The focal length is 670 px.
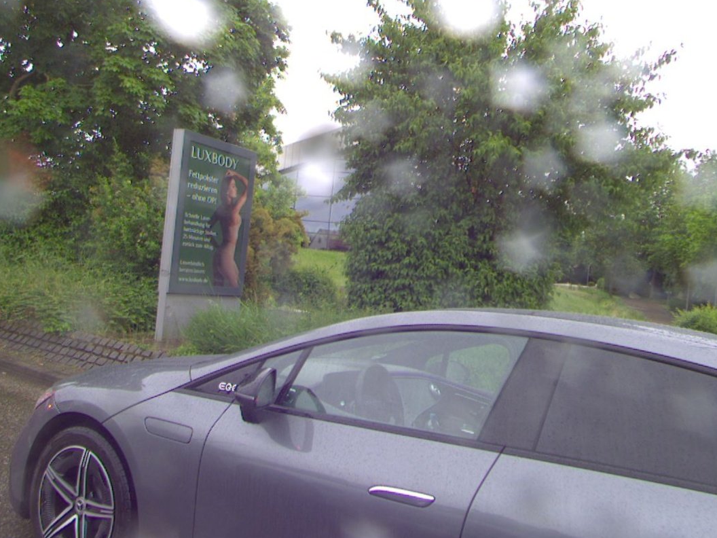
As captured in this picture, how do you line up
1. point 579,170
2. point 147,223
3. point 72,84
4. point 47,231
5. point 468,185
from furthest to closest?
point 72,84 > point 47,231 > point 147,223 > point 468,185 > point 579,170

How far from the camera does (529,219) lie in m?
7.85

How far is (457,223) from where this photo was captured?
7502 mm

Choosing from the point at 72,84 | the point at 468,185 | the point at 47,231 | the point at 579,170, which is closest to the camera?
the point at 579,170

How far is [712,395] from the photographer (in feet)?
6.43

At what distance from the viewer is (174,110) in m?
11.3

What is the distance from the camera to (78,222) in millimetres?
10927

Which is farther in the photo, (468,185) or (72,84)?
(72,84)

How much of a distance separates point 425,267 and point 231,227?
118 inches

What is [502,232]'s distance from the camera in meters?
8.34

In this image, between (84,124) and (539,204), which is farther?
(84,124)

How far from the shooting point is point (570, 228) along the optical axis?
7.90 m

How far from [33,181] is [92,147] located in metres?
1.04

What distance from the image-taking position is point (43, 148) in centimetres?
1091

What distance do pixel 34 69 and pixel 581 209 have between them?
9.49 meters

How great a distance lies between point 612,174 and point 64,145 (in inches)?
342

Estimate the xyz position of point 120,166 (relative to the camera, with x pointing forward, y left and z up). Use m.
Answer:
(10.23, 3.65, 1.51)

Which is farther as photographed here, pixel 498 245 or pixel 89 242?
pixel 89 242

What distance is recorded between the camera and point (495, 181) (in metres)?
7.25

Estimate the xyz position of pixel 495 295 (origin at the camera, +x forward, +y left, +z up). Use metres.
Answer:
(7.30, -1.48, -0.28)

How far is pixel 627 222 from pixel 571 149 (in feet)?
4.20

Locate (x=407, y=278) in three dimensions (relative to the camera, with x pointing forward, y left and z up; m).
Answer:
(7.42, -0.54, -0.10)

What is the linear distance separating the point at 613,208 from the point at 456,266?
181 centimetres
